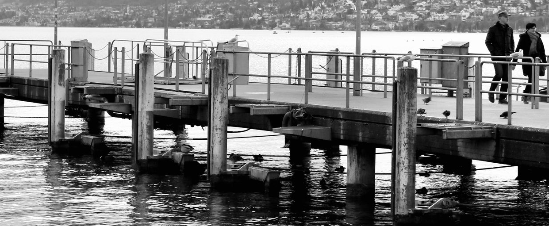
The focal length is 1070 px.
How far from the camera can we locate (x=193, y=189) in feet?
76.3

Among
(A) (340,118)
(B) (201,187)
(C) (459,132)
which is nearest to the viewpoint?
(C) (459,132)

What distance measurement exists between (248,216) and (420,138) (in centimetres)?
384

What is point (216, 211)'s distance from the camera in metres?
20.5

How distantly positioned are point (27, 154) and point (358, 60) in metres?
11.1

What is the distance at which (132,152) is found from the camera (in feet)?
91.6

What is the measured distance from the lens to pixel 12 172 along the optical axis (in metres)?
26.2

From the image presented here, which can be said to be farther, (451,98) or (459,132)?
(451,98)

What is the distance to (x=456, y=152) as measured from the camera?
16831 millimetres

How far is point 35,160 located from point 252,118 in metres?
8.42

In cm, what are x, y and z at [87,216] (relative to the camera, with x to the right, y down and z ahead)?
(-354, 196, 2058)

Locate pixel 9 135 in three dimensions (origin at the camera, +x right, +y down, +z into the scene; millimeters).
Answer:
(-8613, 728, 35278)

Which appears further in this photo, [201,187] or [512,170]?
[512,170]

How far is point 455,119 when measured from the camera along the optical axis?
17.2m

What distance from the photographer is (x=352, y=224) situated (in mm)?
19308

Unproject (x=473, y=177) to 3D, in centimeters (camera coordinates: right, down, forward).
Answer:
(487, 157, 2618)

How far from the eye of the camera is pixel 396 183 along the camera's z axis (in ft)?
55.6

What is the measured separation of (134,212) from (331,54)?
17.6 ft

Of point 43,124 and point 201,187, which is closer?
point 201,187

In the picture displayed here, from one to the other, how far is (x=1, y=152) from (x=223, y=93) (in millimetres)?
11651

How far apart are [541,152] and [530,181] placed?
10.2m

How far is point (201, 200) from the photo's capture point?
859 inches

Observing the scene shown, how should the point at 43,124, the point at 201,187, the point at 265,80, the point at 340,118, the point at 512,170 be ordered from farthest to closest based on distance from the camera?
1. the point at 265,80
2. the point at 43,124
3. the point at 512,170
4. the point at 201,187
5. the point at 340,118
